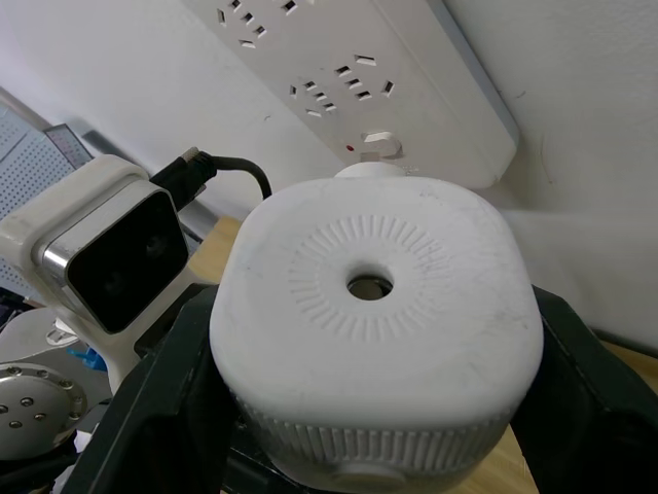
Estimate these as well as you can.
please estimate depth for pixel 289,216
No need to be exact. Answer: 8 cm
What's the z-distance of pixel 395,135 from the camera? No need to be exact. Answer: 18 cm
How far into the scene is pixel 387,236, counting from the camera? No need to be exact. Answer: 8 cm
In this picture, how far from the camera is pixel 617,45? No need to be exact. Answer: 12 cm
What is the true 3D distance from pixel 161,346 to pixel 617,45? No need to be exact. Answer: 15 cm
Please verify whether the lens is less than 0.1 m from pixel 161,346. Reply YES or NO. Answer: YES
